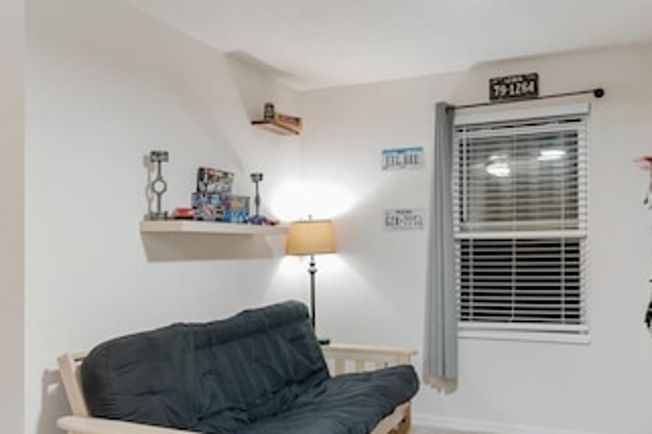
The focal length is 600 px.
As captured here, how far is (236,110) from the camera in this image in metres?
3.82

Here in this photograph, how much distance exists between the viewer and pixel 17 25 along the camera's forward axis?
2354 mm

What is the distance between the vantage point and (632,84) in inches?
146

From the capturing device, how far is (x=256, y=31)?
3300 mm

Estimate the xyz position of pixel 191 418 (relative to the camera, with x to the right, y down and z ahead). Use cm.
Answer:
(-56, 85, 248)

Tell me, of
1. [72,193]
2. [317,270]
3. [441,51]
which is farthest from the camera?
[317,270]

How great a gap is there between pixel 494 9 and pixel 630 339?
2.10 metres

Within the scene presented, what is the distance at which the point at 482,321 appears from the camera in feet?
13.3

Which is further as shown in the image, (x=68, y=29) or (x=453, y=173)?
(x=453, y=173)

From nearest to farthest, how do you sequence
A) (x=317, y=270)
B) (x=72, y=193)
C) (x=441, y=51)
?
(x=72, y=193)
(x=441, y=51)
(x=317, y=270)

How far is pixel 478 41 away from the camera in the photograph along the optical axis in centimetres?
355

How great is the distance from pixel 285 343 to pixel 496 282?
154 cm

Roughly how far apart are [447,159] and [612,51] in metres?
1.14

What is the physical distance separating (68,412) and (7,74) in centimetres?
141

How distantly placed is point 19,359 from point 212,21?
189 cm

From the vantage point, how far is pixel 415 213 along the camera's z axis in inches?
166

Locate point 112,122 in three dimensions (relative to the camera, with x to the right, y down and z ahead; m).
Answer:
(-1.00, -0.44, 2.79)

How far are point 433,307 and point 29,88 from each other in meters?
2.75

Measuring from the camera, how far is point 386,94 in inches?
170

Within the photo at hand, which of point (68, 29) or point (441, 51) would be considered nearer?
point (68, 29)

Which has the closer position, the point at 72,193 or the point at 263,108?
the point at 72,193

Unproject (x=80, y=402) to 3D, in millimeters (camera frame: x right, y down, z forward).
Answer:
(-948, 717, 2262)

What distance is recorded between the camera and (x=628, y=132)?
12.2 ft
